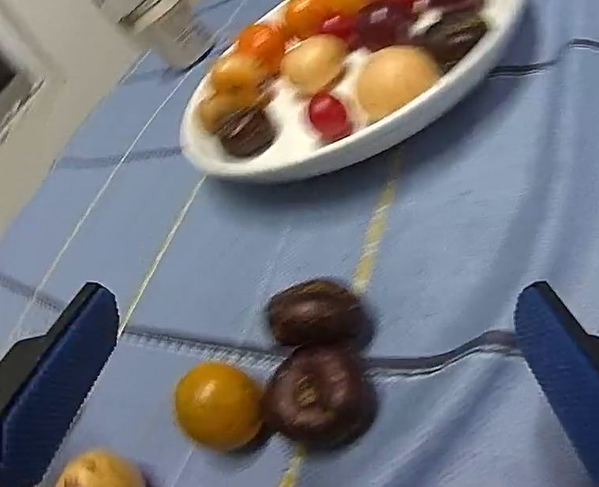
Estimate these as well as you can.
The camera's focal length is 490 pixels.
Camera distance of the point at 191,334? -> 258 mm
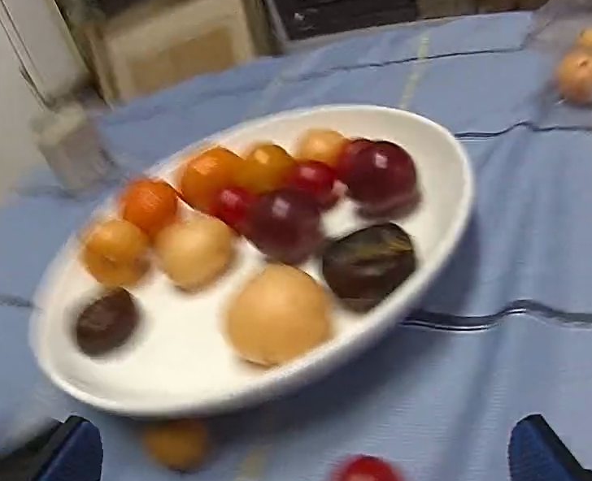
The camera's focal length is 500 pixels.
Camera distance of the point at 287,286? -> 200 mm
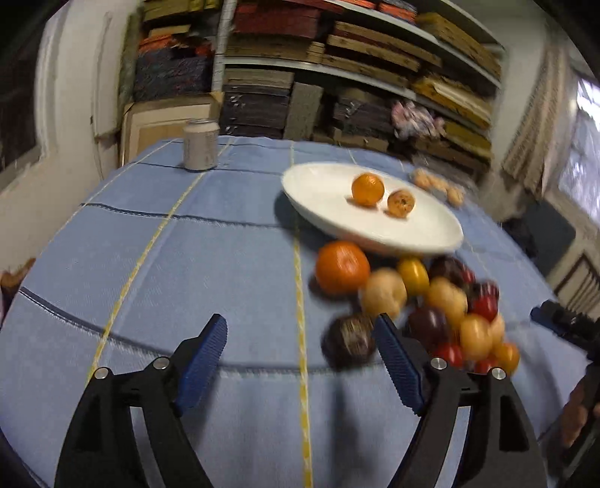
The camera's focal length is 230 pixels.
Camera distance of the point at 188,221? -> 250 mm
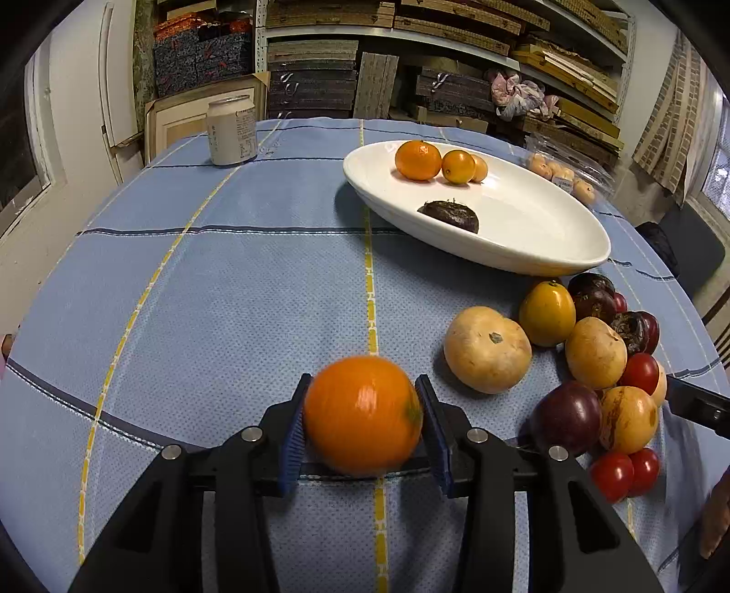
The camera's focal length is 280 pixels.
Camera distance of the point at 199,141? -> 368 mm
